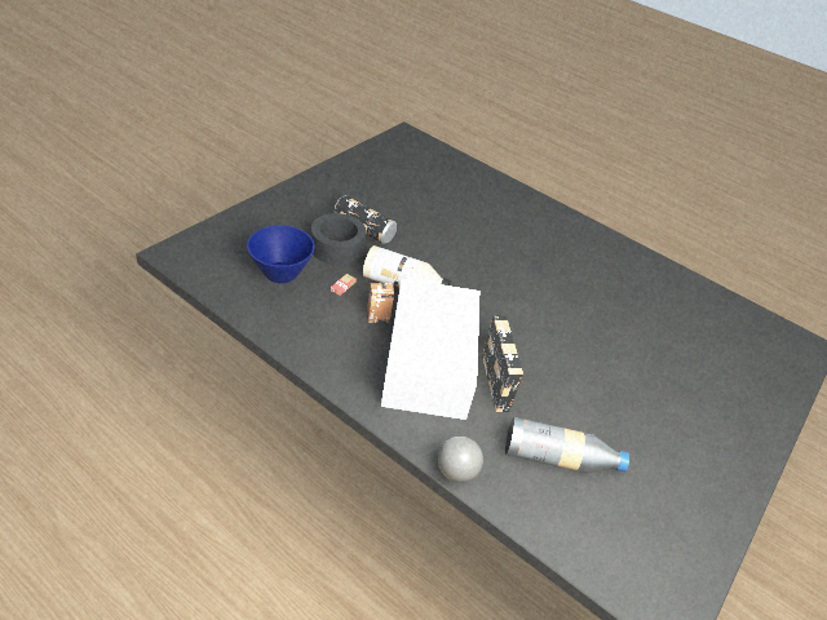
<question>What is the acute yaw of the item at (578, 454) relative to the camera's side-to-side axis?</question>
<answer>10°</answer>
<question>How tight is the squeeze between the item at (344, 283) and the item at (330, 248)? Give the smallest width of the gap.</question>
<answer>3.6 cm</answer>
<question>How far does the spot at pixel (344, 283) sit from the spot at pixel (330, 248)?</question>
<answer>7.9 cm</answer>
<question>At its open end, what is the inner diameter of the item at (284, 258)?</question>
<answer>11.8 cm</answer>
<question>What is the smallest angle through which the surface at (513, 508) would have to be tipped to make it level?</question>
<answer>0°</answer>
